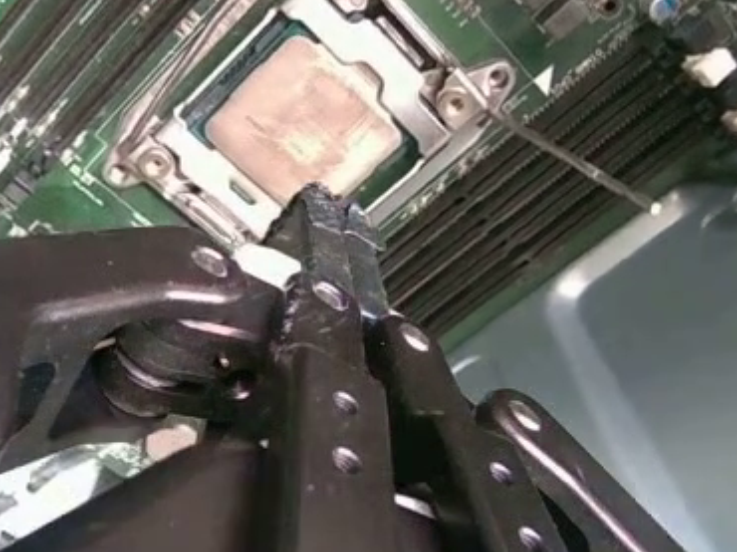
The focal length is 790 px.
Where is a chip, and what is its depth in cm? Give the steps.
Position in the image: (329, 132)
Edges: (254, 73), (364, 183)
Size in pixels = sqrt((364 - 254)^2 + (183 - 73)^2) = 156 px
Physical size ≈ 4.3 cm
Depth = focal length * physical size / size in pixels = 790 * 4.3 / 156 = 21.8 cm
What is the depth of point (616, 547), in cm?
10.0
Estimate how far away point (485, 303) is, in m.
0.251
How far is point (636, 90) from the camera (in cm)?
21.3
